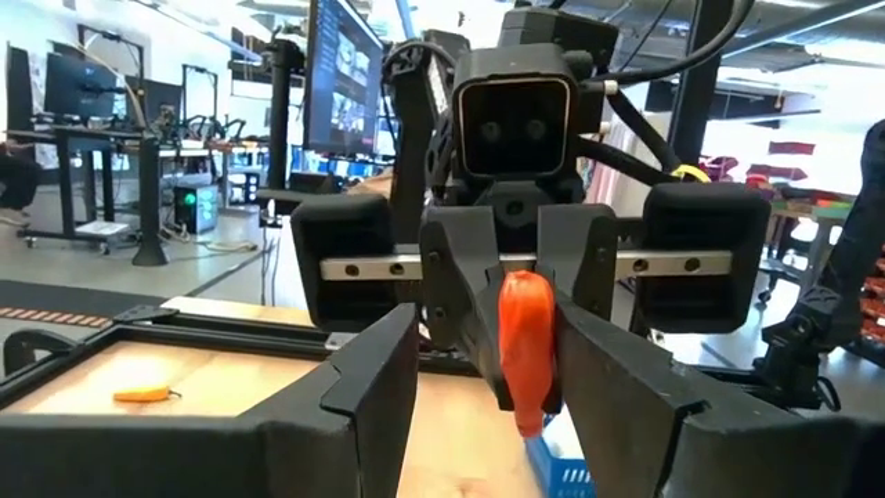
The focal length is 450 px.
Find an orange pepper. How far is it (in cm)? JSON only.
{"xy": [527, 299], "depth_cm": 10.0}
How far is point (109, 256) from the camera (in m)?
3.504
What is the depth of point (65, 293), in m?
2.708
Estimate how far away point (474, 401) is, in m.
0.560
